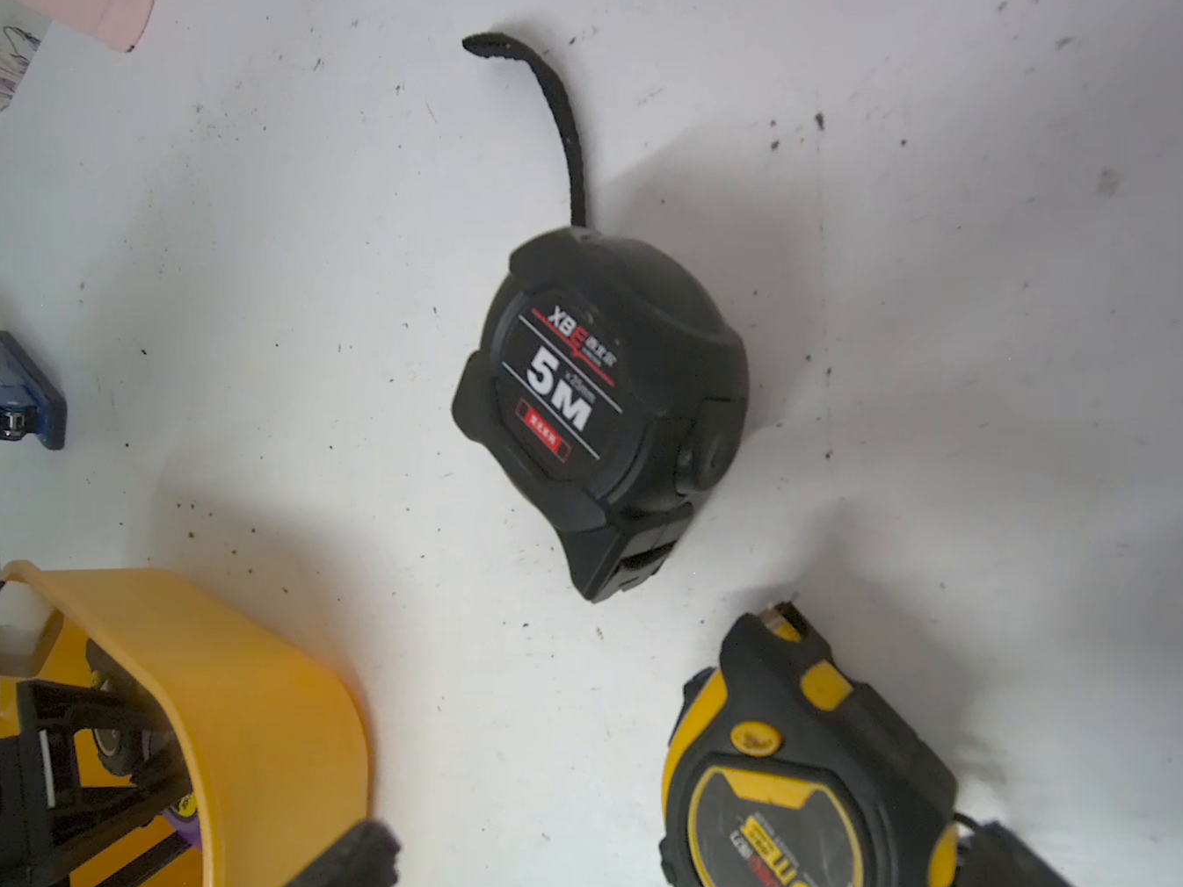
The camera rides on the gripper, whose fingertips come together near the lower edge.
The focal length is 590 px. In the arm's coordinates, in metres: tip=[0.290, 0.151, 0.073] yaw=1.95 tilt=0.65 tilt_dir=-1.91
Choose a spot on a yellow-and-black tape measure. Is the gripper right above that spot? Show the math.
Yellow-and-black tape measure: at (802, 818)
Where the gripper would land: (751, 766)
Gap right in the image ~ 0.012 m
Gap up in the image ~ -0.008 m
Image right, in the arm's axes = (cos(yaw), sin(yaw)) = (cos(1.95), sin(1.95)) = (-0.370, 0.929)
Image up, in the arm's axes = (-sin(yaw), cos(yaw)) = (-0.929, -0.370)
Move = gap right * image right + gap up * image up = 0.012 * (-0.370, 0.929) + (-0.008) * (-0.929, -0.370) = (0.003, 0.014) m
Target = tip + move = (0.290, 0.151) + (0.003, 0.014) = (0.293, 0.165) m
Distance to move = sqrt(0.003**2 + 0.014**2) = 0.014 m
Lined up (within 0.02 m)? 0.014 < 0.02, so yes
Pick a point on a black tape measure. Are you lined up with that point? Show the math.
Black tape measure: at (602, 407)
Where the gripper would land: (751, 766)
Gap right in the image ~ -0.033 m
Gap up in the image ~ 0.072 m
Image right, in the arm's axes = (cos(yaw), sin(yaw)) = (cos(1.95), sin(1.95)) = (-0.370, 0.929)
Image up, in the arm's axes = (-sin(yaw), cos(yaw)) = (-0.929, -0.370)
Move = gap right * image right + gap up * image up = -0.033 * (-0.370, 0.929) + 0.072 * (-0.929, -0.370) = (-0.055, -0.057) m
Target = tip + move = (0.290, 0.151) + (-0.055, -0.057) = (0.235, 0.094) m
Distance to move = sqrt((-0.055)**2 + (-0.057)**2) = 0.079 m
Lined up (within 0.02 m)? 0.079 >= 0.02, so no
